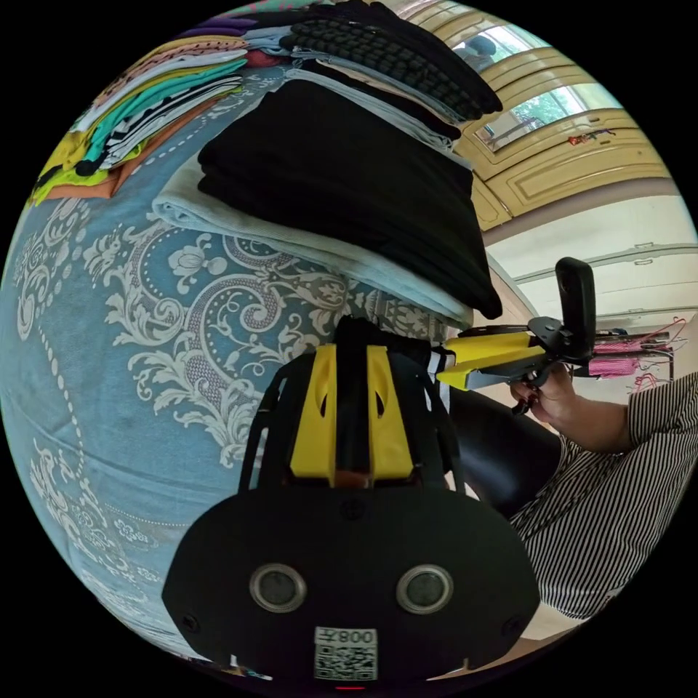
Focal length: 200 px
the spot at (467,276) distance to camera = 24 centimeters
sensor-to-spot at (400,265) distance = 22 centimeters
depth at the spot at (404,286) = 25 centimeters
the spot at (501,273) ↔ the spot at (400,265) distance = 209 centimeters
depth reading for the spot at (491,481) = 32 centimeters
